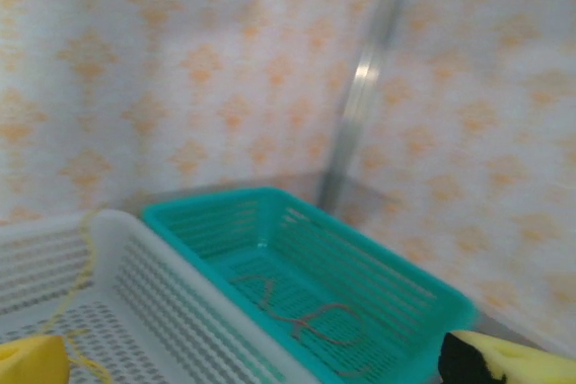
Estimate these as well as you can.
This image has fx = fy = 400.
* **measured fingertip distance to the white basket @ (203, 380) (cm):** 32.7
